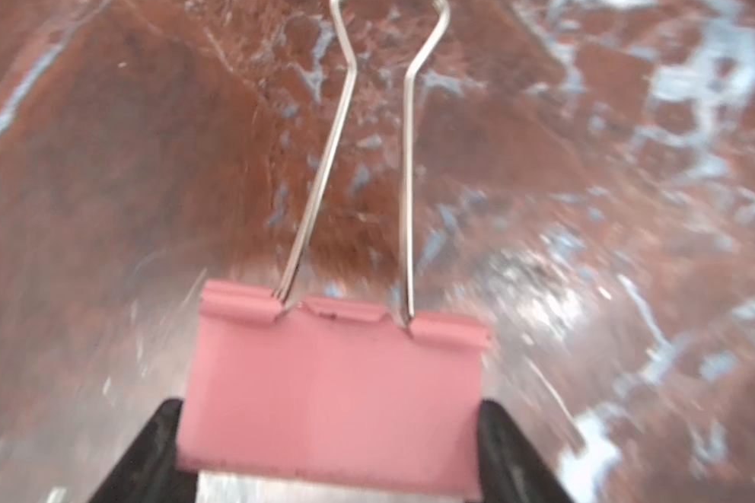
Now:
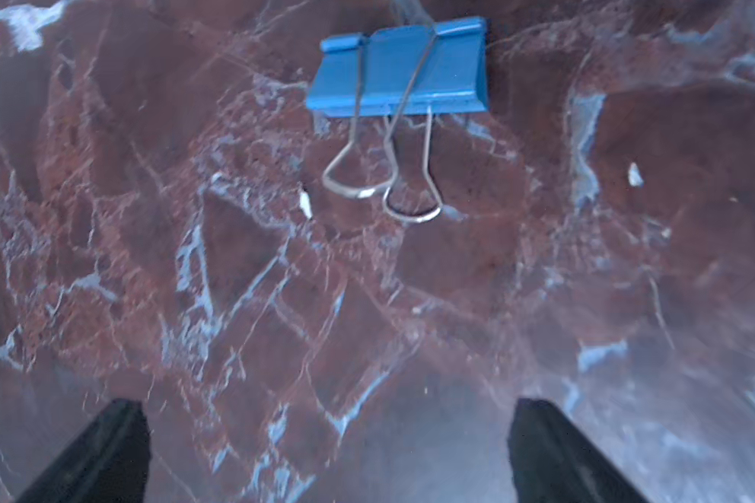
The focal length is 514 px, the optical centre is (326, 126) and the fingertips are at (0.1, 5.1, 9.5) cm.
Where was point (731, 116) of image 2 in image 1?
out of view
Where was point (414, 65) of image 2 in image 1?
out of view
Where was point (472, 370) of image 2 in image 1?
[192, 22]
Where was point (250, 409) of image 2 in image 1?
out of view
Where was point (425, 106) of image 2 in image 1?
out of view
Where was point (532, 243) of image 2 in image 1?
out of view
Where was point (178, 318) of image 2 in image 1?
out of view
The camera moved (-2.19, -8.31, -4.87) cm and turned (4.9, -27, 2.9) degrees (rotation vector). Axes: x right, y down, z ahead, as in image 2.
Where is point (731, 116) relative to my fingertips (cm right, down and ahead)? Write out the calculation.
Match in image 1: out of view, so can't triangulate
Estimated depth ~ 12.8 cm
Right of the camera = (x - centre x) * depth / focal length = (731 - 326) * 12.8 / 514 = 10.1 cm
Down from the camera = (y - centre y) * depth / focal length = (116 - 126) * 12.8 / 514 = -0.2 cm
From the fingertips = (right, down, depth) - fingertips = (10.1, -0.2, 12.8) - (0.1, 5.1, 9.5) = (10.0, -5.3, 3.3) cm
Between the fingers? no
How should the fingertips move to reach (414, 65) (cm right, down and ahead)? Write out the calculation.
Match in image 1: out of view, so can't triangulate
Estimated depth ~ 14.8 cm
Right of the camera ~ 2.5 cm
Down from the camera ~ -1.6 cm
From the fingertips = (right, down, depth) - fingertips = (2.5, -1.6, 14.8) - (0.1, 5.1, 9.5) = (2.4, -6.7, 5.3) cm
Between the fingers? no
